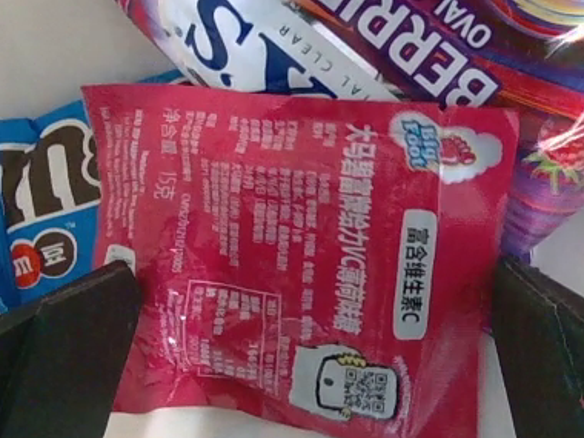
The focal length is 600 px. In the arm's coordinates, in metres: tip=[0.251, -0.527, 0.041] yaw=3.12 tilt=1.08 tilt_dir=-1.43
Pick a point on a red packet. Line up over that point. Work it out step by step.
Red packet: pixel (305, 251)
Spot straight below the gripper: (311, 273)
Error right in the image: about 0.004 m
Error up in the image: about 0.004 m
Image right, in the arm's axes = (cos(yaw), sin(yaw)) = (cos(3.12), sin(3.12)) = (-1.000, 0.022)
Image up, in the arm's axes = (-sin(yaw), cos(yaw)) = (-0.022, -1.000)
Move = error right * image right + error up * image up = 0.004 * (-1.000, 0.022) + 0.004 * (-0.022, -1.000) = (-0.004, -0.004) m
Target = tip + move = (0.251, -0.527) + (-0.004, -0.004) = (0.247, -0.531) m
Distance to move = sqrt((-0.004)^2 + (-0.004)^2) = 0.006 m
Lined up before the move (within 0.02 m)? 0.006 < 0.02, so yes
